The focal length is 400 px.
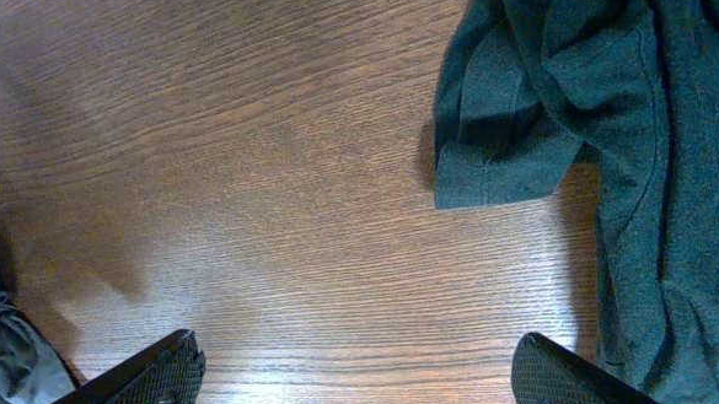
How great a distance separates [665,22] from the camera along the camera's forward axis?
13.3cm

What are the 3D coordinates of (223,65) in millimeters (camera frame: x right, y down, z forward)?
(-73, -73, 213)

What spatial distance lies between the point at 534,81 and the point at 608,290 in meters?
0.10

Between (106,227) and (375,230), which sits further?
(106,227)

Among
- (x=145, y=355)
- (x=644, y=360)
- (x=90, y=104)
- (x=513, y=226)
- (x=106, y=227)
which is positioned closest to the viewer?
(x=145, y=355)

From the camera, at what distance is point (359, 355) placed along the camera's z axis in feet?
0.80

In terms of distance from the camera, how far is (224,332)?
265mm

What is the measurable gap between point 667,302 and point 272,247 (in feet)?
0.63

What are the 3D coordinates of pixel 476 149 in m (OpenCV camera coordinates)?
(0.050, -0.023, 0.173)

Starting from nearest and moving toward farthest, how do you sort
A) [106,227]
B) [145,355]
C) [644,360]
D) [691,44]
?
[145,355]
[691,44]
[644,360]
[106,227]

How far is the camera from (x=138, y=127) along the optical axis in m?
0.24

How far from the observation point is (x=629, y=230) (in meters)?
0.15

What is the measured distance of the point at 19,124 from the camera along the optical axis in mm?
262

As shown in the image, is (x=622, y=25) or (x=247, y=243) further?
(x=247, y=243)

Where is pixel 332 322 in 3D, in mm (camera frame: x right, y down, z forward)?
(-16, 73, 241)

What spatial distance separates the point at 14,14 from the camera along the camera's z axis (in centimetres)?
23.9

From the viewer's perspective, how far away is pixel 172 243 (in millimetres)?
256

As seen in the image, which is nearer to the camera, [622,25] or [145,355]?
[145,355]

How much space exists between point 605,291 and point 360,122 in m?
0.14

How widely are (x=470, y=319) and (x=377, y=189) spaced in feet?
0.29

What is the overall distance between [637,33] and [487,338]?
6.22 inches

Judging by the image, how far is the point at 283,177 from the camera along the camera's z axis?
0.729ft

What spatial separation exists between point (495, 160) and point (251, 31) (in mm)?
138
